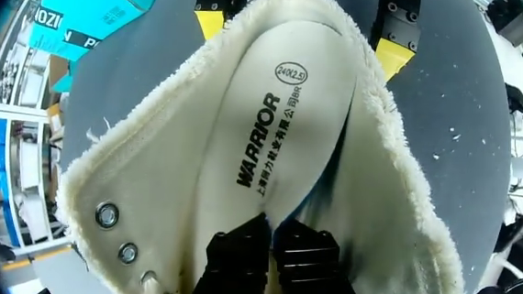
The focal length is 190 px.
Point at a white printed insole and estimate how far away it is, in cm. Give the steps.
Location: (287, 100)
Endpoints: (213, 132), (321, 173)
Size in the image = √((321 − 213)² + (173 − 132)²) = 116 px
Actual size ≈ 5.9 cm
Distance = focal length × actual size ÷ size in the image = 190 × 5.9 ÷ 116 = 9.7 cm
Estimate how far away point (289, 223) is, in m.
0.090
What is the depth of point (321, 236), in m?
0.077
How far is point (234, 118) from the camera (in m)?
0.097
